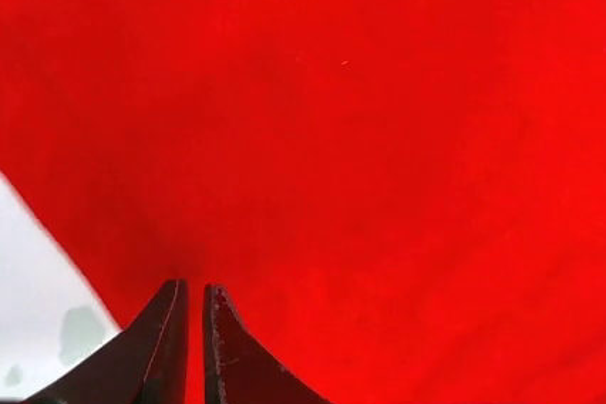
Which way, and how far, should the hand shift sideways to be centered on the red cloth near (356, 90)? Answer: right by 0.043 m
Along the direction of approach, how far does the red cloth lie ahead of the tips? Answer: about 0.037 m
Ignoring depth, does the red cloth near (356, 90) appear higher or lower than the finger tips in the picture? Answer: higher
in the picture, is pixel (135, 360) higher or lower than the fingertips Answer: lower
